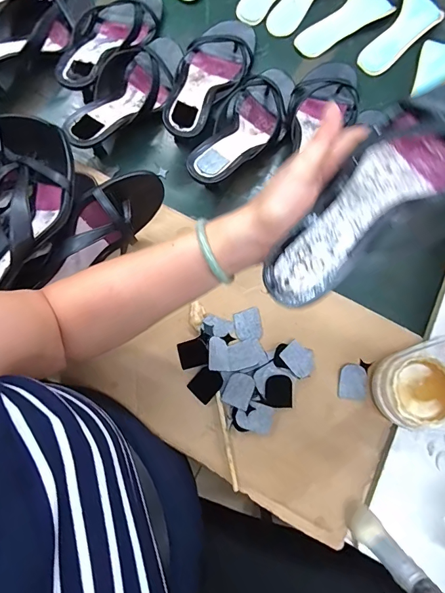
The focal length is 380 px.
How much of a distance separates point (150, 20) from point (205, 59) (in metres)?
0.114

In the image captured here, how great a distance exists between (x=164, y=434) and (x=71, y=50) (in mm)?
516

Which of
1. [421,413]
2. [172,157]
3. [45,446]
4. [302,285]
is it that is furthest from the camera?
[172,157]

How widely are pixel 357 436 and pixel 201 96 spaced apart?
474mm

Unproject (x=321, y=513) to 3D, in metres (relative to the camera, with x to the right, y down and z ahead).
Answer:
(0.106, 0.233, 0.426)

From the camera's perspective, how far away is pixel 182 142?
0.543m

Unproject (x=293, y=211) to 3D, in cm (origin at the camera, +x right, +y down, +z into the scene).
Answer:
(5.2, -6.3, 27.8)

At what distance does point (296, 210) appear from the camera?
0.914 feet

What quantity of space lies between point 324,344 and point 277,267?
0.621 ft

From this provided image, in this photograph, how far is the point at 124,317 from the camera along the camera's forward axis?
0.339m

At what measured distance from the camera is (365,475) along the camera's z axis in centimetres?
43.0

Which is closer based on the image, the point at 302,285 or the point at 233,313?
the point at 302,285

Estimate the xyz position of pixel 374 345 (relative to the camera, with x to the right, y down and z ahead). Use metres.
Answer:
(0.178, 0.057, 0.456)

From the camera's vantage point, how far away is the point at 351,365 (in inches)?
17.74

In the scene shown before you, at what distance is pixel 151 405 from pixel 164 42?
0.526 meters

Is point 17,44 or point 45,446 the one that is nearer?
point 45,446

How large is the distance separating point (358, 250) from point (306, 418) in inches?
8.90

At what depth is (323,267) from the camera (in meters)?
0.298

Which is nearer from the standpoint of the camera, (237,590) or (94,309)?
(94,309)

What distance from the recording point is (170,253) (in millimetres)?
309

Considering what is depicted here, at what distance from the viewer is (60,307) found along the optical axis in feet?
1.090

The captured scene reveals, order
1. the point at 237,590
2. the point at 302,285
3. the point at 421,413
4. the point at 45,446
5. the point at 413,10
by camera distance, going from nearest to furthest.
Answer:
the point at 45,446 < the point at 302,285 < the point at 421,413 < the point at 237,590 < the point at 413,10

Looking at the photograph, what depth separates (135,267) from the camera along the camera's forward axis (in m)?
0.320
